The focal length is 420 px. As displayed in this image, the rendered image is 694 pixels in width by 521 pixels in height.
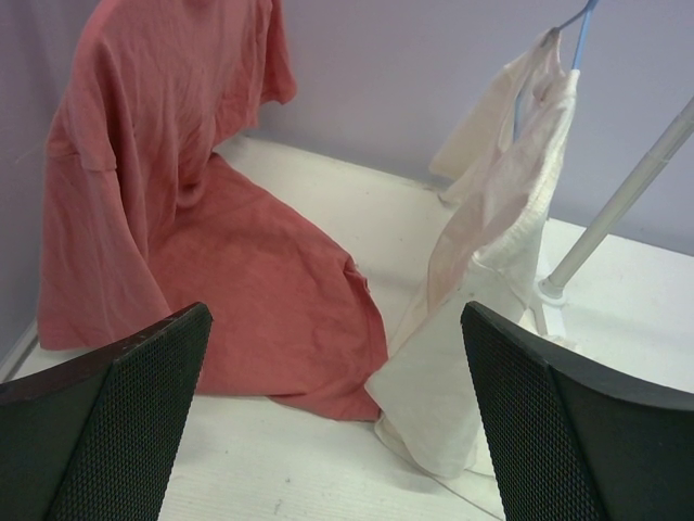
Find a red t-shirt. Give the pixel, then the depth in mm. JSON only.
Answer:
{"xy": [184, 218], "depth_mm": 538}

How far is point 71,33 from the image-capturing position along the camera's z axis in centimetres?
42.9

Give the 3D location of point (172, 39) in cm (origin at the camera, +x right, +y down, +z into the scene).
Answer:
(-12.2, -15.1, 28.3)

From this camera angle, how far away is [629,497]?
6.8 centimetres

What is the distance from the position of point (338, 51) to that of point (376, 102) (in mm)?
100

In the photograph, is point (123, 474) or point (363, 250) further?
point (363, 250)

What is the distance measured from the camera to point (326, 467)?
39.9 centimetres

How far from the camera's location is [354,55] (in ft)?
2.122

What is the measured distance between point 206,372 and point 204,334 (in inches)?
12.42

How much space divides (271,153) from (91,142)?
1.676ft

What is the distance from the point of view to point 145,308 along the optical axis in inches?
10.70

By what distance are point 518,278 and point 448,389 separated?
11.7 cm

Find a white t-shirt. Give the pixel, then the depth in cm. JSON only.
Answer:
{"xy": [488, 251], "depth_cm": 27.0}

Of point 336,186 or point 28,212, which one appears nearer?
point 28,212

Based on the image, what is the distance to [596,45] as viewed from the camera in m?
0.606

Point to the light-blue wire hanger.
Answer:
(581,33)

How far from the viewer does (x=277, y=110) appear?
72.0 centimetres

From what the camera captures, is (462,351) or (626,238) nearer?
(462,351)

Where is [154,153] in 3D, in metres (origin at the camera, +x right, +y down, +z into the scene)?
(-0.154, -0.085, 0.324)

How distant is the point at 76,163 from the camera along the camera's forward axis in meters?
0.236
